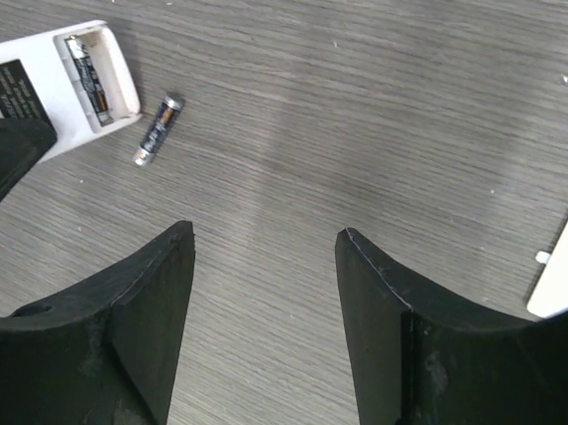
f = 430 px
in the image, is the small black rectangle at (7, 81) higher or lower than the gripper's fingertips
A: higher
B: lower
A: higher
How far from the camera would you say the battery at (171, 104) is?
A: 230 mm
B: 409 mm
A: 230 mm
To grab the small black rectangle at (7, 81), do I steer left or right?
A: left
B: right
A: left
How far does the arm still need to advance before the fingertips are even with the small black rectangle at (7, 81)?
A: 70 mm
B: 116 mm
A: 70 mm
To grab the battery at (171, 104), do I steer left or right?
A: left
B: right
A: left
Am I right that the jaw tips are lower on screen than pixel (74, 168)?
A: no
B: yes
B: yes
